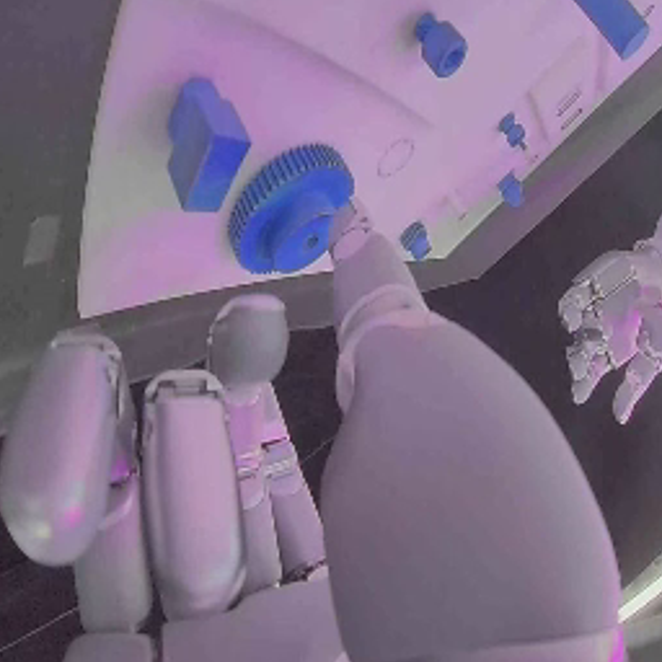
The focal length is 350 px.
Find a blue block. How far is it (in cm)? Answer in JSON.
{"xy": [210, 138], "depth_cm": 7.3}
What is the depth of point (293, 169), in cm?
12.4
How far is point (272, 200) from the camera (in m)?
0.13
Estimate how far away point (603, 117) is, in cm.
30.9
